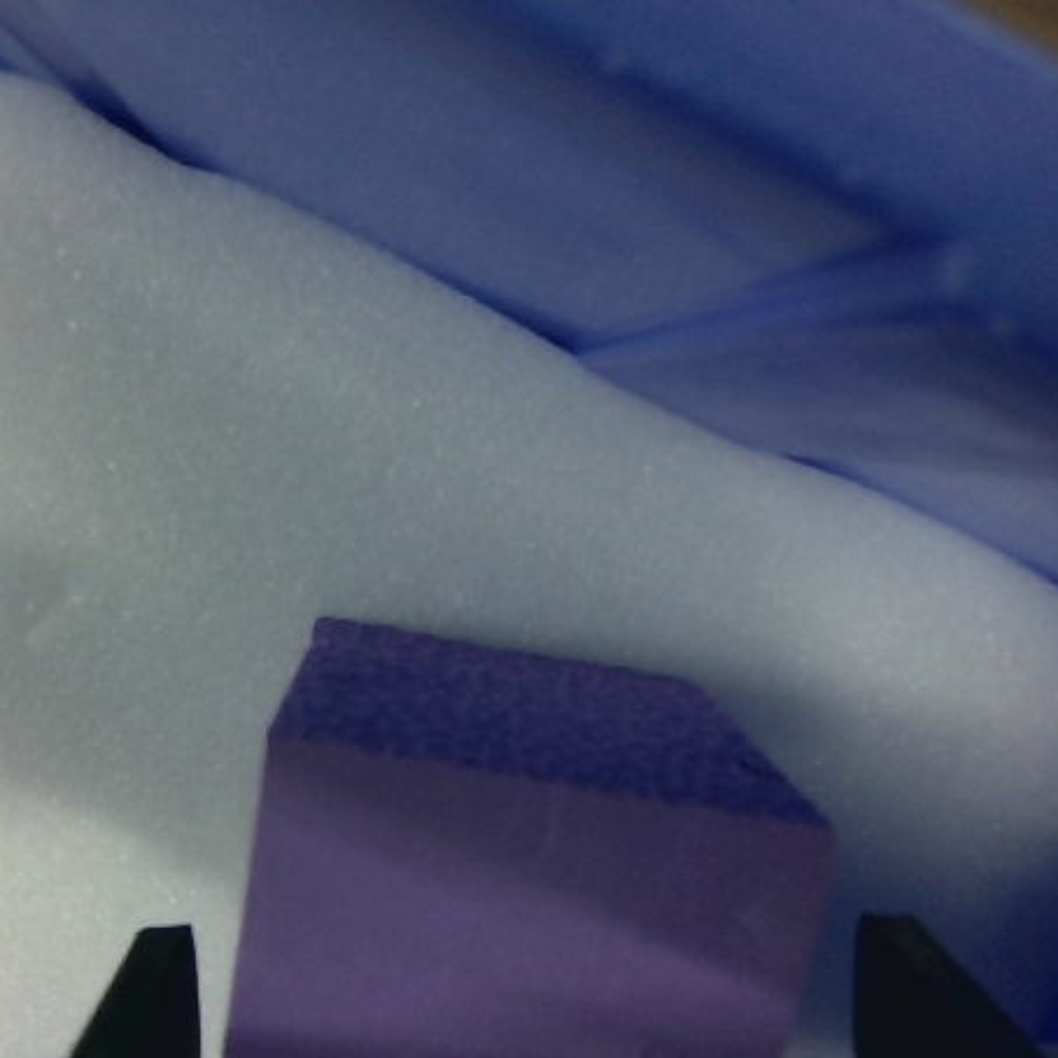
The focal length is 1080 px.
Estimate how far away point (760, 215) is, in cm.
7.2
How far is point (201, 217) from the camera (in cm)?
15.9
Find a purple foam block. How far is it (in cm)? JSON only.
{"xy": [523, 935], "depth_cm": 11.4}
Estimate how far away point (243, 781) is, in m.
0.172
